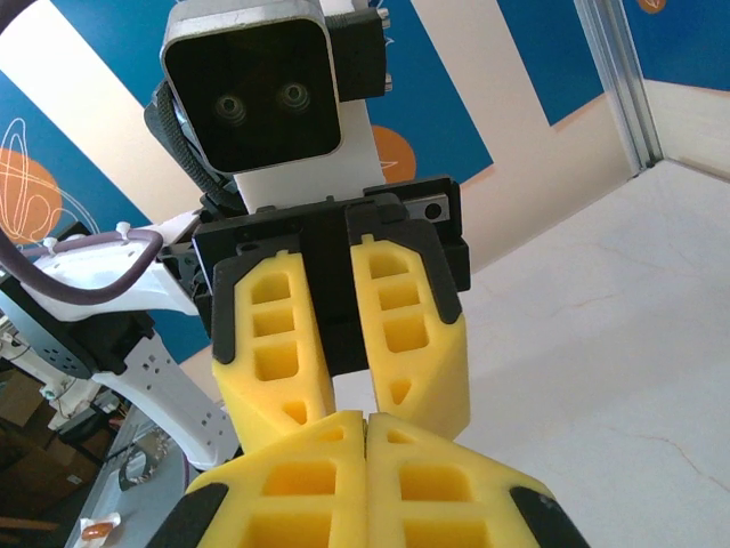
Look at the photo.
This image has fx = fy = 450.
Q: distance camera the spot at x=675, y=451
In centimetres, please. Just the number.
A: 41.4
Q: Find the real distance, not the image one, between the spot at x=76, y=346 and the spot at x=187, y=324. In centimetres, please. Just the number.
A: 45.1
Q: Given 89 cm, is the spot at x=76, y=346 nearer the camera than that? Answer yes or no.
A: yes
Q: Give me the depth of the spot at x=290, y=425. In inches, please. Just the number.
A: 3.8
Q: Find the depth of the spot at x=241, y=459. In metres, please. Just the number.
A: 0.071
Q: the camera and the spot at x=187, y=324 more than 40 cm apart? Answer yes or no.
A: yes
